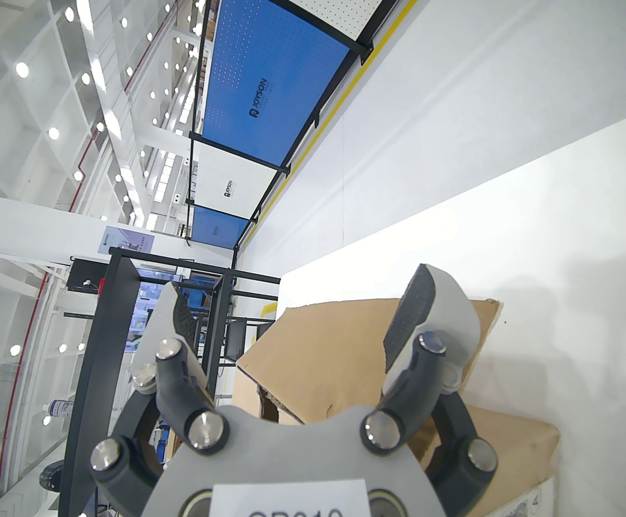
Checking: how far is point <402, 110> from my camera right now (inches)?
52.5 in
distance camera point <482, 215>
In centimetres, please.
22.0 cm
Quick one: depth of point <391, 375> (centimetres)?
7.6 cm
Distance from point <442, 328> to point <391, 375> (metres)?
0.023 m
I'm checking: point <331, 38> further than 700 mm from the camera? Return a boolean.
true
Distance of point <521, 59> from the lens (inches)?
29.8 in
